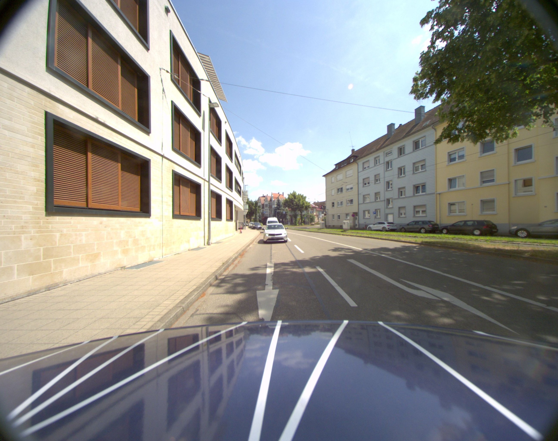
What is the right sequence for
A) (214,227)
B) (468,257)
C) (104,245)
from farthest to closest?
1. (214,227)
2. (468,257)
3. (104,245)

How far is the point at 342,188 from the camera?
4701 centimetres

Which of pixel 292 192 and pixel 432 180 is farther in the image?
pixel 292 192

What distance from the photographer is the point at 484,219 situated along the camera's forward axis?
66.4 feet

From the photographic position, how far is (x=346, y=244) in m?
12.4

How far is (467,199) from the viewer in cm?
2164

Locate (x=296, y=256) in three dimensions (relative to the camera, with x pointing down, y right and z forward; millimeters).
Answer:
(1548, 780, 9069)

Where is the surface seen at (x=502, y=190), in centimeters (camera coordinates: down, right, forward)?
(-308, 2150, 1894)

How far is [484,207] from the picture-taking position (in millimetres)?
20632

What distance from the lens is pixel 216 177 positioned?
611 inches

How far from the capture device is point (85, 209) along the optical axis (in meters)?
5.01

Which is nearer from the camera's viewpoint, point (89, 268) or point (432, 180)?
point (89, 268)

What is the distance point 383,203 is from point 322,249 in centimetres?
2689

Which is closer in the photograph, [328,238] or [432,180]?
[328,238]

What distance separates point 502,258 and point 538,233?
12.3 meters

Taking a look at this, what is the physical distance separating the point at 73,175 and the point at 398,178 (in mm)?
34696

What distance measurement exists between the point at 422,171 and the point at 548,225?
1469cm

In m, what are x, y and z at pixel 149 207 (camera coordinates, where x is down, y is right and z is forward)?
(-0.53, -4.70, 7.06)

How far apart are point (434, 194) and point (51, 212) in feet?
106

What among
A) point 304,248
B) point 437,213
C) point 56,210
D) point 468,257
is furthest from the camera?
point 437,213

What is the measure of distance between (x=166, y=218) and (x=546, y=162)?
2855cm

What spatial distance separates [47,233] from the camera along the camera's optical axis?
407cm

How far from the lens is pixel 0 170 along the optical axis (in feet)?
11.2
